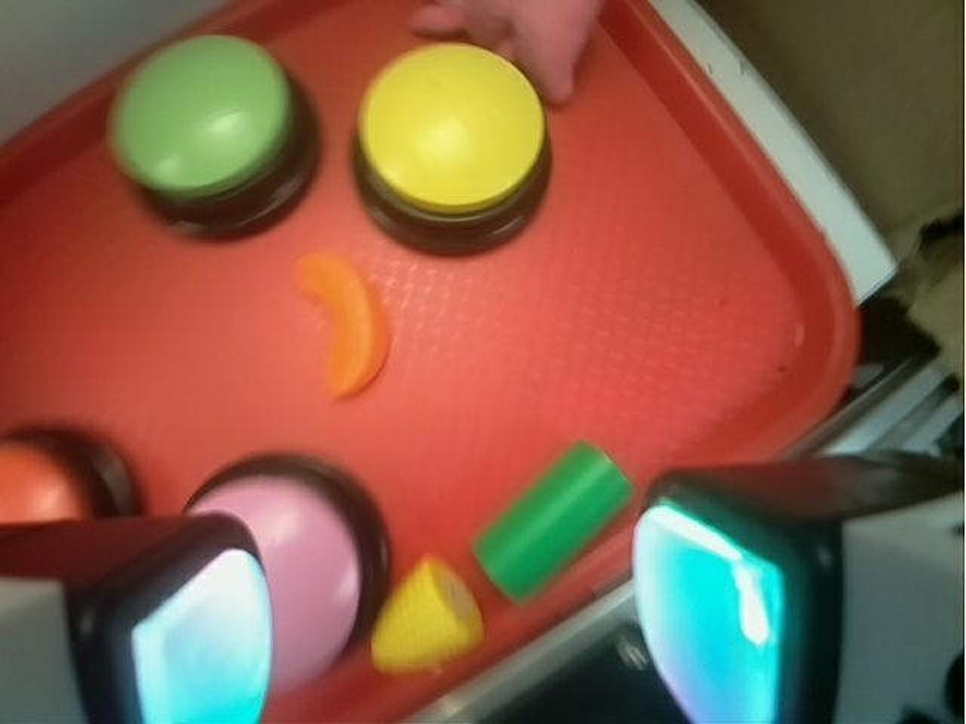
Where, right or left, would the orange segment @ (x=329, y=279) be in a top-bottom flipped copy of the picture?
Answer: Left.
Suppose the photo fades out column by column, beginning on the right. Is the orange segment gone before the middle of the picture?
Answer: No.
